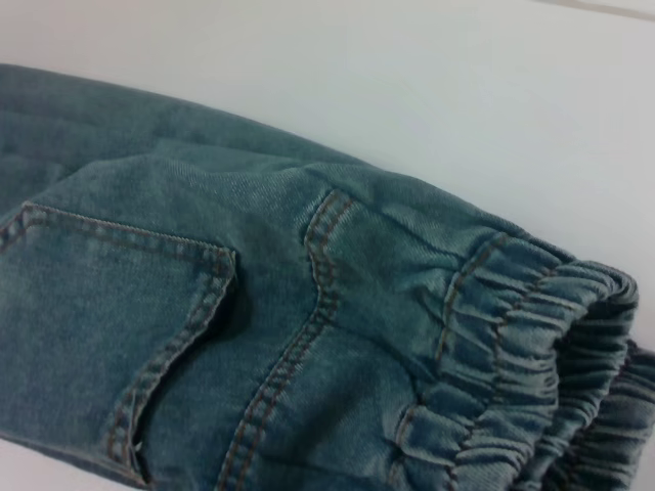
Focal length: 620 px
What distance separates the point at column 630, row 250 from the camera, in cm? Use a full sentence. Looking through the camera, the point at column 630, row 250 is about 26.2 cm away.
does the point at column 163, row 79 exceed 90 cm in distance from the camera Nope
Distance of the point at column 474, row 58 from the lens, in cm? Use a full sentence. Looking through the camera, the point at column 474, row 58 is about 32.9 cm away.
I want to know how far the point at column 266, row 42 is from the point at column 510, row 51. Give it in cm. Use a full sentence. Going straight from the point at column 266, row 42 to the point at column 510, row 51 covers 14.1 cm.
